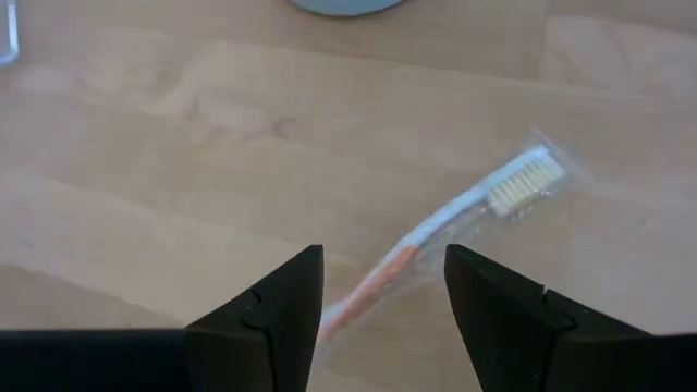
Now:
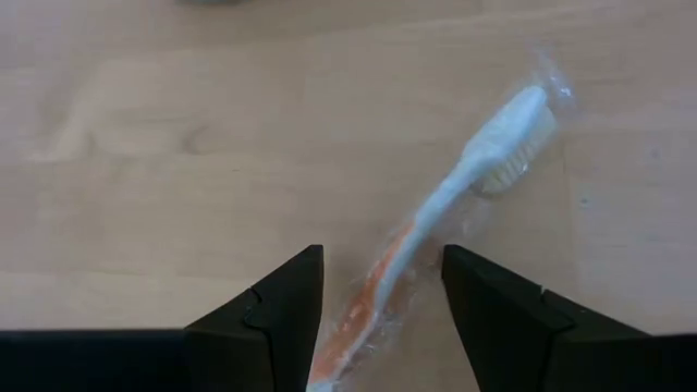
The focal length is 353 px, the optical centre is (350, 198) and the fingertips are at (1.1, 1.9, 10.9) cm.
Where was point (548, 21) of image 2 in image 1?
[578, 98]
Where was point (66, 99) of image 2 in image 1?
[177, 66]
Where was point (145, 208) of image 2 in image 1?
[233, 172]
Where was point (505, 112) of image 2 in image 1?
[517, 159]
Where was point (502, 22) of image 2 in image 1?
[543, 90]
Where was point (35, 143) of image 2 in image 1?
[145, 96]
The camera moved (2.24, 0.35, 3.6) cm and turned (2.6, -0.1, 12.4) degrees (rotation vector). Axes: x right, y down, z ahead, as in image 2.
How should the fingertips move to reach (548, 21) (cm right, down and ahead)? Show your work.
Same point in image 1: (578, 98)
Lens distortion: small
Without the rotation = (578, 98) rotated by (-2.6, 0.1, -12.4) degrees = (551, 69)
Parallax in y = 69 - 21 = 48 px
Pixels from centre = 69 - 198 = -129 px
Depth = (focal length * move down - pixels from centre * move ahead) / parallax = (353 * 0.35 - (-129) * 3.6) / 48 = (123.55 - (-464.4)) / 48 = 587.95 / 48 = 12.2 cm
Right of the camera = (x - centre x) * depth / focal length = (548 - 350) * 12.2 / 353 = 6.8 cm
Down from the camera = (y - centre y) * depth / focal length = (21 - 198) * 12.2 / 353 = -6.1 cm
From the fingertips = (right, down, depth) - fingertips = (6.8, -6.1, 12.2) - (1.1, 1.9, 10.9) = (5.7, -8.0, 1.3) cm
Between the fingers? no
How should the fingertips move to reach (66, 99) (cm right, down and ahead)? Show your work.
Same point in image 1: (177, 66)
Lens distortion: small
Without the rotation = (177, 66) rotated by (-2.6, 0.1, -12.4) degrees = (158, 123)
Parallax in x = 158 - 66 = 92 px
Pixels from centre = 158 - 350 = -192 px
Depth = (focal length * move right - pixels from centre * move ahead) / parallax = (353 * 2.24 - (-192) * 3.6) / 92 = (790.72 - (-691.2)) / 92 = 1481.92 / 92 = 16.1 cm
Right of the camera ~ -13.1 cm
Down from the camera ~ -4.6 cm
From the fingertips = (right, down, depth) - fingertips = (-13.1, -4.6, 16.1) - (1.1, 1.9, 10.9) = (-14.2, -6.5, 5.2) cm
Between the fingers? no
